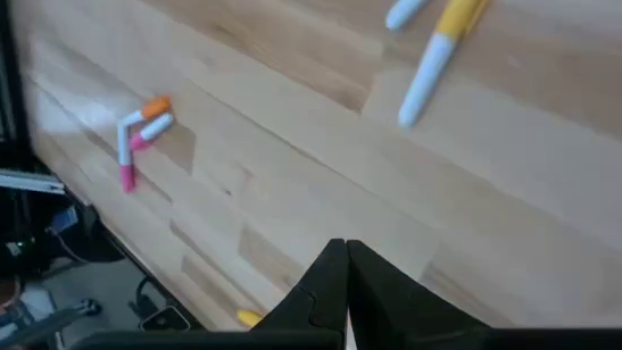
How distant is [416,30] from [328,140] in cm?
8.7

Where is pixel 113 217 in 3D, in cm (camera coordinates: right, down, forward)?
(-26.8, 5.8, 49.4)

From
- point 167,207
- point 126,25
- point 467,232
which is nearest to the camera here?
point 467,232

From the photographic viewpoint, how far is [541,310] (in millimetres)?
194

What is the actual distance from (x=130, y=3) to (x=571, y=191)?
1.219 ft

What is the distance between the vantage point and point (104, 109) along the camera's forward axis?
1.399ft

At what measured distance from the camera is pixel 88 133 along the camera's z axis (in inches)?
18.46

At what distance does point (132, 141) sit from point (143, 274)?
0.20 meters

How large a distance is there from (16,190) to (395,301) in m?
0.81

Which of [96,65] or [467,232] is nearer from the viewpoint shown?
[467,232]

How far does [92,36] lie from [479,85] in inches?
15.58

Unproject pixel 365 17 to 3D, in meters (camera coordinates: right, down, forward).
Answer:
(0.031, -0.089, 0.211)

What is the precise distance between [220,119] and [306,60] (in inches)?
4.03

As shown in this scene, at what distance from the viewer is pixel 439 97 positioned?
0.650ft

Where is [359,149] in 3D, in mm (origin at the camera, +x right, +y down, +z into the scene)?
(31, -16, 236)

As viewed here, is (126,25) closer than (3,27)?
Yes

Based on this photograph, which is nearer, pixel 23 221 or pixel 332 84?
pixel 332 84

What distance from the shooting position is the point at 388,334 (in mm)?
63

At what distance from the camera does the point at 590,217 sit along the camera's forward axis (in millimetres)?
170

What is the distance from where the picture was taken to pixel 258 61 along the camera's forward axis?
0.27 meters

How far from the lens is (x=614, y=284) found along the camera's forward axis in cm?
17.2

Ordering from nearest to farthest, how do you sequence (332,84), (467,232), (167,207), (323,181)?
(467,232) < (332,84) < (323,181) < (167,207)

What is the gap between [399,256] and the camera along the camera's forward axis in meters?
0.24
